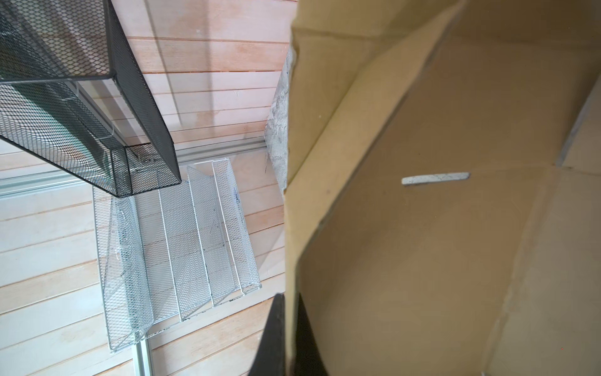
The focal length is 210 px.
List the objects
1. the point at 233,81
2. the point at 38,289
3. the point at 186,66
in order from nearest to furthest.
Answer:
1. the point at 186,66
2. the point at 233,81
3. the point at 38,289

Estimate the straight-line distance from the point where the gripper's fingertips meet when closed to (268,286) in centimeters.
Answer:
59.4

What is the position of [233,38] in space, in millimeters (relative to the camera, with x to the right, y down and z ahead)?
(-91, -236, 365)

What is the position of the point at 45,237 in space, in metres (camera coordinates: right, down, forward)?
(-0.597, 0.127, 0.522)

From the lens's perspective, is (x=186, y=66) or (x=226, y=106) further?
(x=226, y=106)

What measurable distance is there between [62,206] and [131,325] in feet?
1.157

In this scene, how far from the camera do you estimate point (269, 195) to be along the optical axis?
0.706 meters

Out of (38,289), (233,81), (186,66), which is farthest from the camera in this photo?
(38,289)

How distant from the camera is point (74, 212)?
553mm

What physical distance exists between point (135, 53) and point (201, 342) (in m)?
0.631

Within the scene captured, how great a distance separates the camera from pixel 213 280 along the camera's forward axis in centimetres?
56.8

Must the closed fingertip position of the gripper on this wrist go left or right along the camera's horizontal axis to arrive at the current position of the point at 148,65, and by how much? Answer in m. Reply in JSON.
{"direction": "left", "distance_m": 0.239}

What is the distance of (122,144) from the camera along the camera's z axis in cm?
47.9

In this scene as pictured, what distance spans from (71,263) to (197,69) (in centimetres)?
55.1

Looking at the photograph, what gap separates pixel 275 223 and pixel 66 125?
1.706 feet

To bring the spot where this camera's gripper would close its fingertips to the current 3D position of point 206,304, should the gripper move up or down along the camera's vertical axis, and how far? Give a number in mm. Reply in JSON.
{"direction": "down", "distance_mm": 254}

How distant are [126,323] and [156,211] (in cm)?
25.1

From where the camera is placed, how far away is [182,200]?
0.604 m

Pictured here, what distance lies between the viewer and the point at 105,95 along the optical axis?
0.398 metres

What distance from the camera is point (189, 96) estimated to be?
45.9cm

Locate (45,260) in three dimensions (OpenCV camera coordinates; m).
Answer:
(-0.585, 0.175, 0.511)

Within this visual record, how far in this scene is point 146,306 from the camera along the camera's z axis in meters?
0.512

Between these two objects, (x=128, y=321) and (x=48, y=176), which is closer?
(x=128, y=321)

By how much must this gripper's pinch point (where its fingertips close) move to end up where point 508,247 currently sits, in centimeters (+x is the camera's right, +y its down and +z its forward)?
(18.0, -0.2, 7.4)

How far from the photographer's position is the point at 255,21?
348 mm

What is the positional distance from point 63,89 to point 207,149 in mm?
370

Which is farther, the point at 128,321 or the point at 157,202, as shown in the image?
the point at 157,202
